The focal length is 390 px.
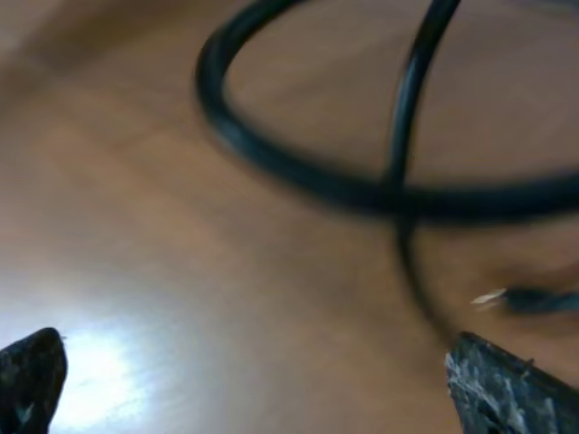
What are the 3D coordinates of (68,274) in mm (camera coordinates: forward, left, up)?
(316, 188, -49)

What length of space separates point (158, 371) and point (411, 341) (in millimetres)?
151

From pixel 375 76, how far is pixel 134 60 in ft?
1.025

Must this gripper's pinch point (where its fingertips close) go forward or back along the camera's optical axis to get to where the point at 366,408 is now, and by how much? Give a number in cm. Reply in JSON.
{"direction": "forward", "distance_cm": 8.8}

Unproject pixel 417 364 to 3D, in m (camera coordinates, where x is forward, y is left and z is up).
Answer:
(0.183, -0.058, -0.067)

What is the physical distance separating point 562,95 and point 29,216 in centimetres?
45.5

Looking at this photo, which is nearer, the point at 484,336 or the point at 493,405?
the point at 493,405

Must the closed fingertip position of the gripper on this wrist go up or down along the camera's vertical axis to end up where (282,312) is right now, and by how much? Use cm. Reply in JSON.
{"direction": "down", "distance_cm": 2.0}

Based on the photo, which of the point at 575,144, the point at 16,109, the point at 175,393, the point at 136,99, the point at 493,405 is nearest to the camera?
the point at 493,405

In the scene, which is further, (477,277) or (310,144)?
(310,144)

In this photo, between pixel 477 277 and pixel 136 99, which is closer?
pixel 477 277

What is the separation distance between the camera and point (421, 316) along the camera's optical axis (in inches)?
7.58

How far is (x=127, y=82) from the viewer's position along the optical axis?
1.429 feet

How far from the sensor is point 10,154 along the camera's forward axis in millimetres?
480

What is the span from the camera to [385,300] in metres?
0.203

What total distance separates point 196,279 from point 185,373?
0.196 feet

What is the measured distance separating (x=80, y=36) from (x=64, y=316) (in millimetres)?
476

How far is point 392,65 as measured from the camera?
27.7cm

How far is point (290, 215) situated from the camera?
9.94 inches

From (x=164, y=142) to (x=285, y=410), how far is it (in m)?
0.249

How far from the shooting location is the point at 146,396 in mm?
231

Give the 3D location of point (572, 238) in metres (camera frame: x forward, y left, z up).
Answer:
(0.184, -0.125, -0.009)

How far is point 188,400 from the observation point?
0.218 meters

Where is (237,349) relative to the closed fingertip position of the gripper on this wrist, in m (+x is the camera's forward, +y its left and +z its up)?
(0.128, 0.022, -0.041)

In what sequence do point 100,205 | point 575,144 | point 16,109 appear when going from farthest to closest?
point 16,109 → point 100,205 → point 575,144

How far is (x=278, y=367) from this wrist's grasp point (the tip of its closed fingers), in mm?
122

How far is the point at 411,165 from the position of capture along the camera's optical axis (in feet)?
0.768
